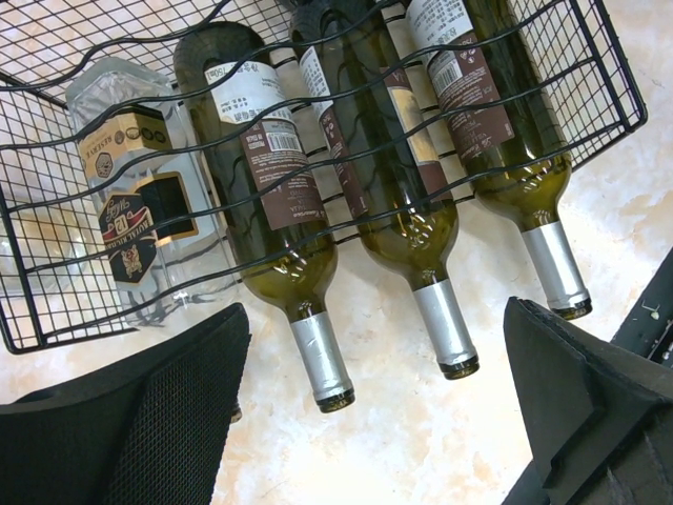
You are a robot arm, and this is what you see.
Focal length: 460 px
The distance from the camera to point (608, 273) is 35.5 cm.
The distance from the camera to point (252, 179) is 31.9 cm.
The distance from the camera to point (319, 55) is 32.2 cm.
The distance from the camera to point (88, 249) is 42.1 cm.
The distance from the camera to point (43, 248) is 39.8 cm.
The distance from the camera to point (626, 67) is 21.9 cm.
